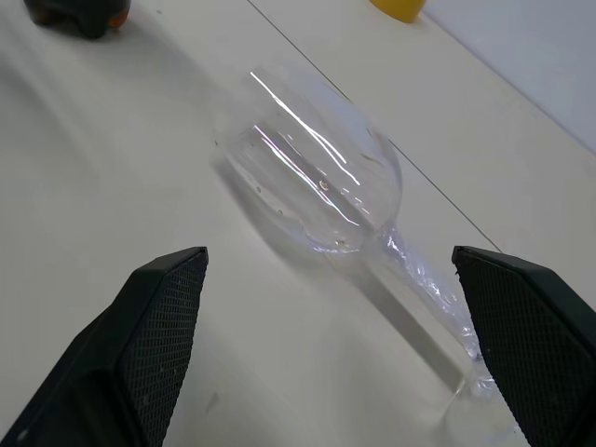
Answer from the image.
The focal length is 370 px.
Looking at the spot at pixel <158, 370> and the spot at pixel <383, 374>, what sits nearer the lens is the spot at pixel <158, 370>.
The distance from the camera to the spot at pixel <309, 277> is 0.19 meters.
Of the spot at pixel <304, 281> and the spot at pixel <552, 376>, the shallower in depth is the spot at pixel <552, 376>.
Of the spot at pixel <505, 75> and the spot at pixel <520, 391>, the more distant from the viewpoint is the spot at pixel <505, 75>.
